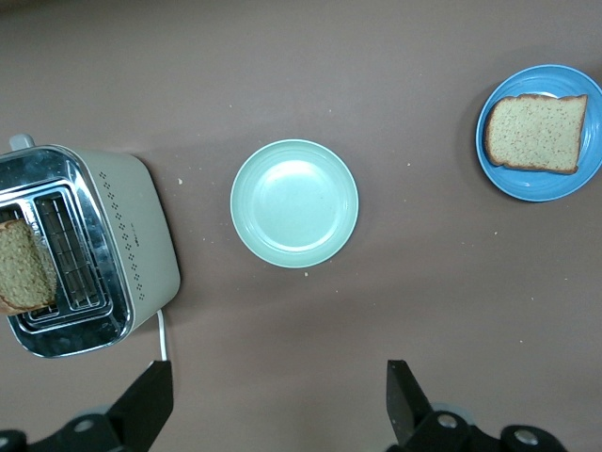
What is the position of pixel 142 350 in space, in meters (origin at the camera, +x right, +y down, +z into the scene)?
(-0.282, 0.210, 0.630)

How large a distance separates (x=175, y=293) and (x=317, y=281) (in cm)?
23.3

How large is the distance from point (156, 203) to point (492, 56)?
56.2 cm

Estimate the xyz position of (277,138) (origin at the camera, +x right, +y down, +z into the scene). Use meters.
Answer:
(-0.043, -0.143, 0.574)

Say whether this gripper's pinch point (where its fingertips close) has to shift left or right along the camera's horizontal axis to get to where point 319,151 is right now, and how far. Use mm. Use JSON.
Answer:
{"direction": "right", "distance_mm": 33}

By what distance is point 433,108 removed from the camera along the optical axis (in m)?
0.559

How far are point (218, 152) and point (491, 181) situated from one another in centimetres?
43.4

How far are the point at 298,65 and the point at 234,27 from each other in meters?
0.113

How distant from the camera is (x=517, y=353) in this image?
0.608 metres

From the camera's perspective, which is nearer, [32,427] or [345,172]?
[345,172]

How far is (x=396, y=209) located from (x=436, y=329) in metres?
0.214

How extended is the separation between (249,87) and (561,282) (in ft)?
1.936

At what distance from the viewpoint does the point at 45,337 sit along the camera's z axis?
1.433ft

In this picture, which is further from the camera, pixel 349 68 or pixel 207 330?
pixel 207 330

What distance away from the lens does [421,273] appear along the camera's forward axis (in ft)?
1.955

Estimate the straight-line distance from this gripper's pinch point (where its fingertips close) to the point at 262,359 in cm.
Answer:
49.4

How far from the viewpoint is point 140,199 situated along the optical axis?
1.705ft

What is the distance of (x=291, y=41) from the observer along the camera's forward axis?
0.552m

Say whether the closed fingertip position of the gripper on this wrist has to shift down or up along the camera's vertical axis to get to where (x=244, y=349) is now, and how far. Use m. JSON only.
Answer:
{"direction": "down", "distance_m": 0.144}

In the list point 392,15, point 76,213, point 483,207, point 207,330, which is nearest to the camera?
point 76,213

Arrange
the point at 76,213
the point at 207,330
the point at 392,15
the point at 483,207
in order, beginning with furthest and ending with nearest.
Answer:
the point at 207,330 → the point at 483,207 → the point at 392,15 → the point at 76,213

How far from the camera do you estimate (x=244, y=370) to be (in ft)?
2.072

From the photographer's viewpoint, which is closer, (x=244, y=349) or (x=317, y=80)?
(x=317, y=80)

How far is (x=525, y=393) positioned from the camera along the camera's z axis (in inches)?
24.31

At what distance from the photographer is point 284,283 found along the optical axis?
0.607 metres

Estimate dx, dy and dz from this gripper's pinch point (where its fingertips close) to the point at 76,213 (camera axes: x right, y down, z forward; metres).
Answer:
(-0.250, -0.081, 0.249)

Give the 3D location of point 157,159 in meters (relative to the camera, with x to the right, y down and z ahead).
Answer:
(-0.237, -0.113, 0.585)
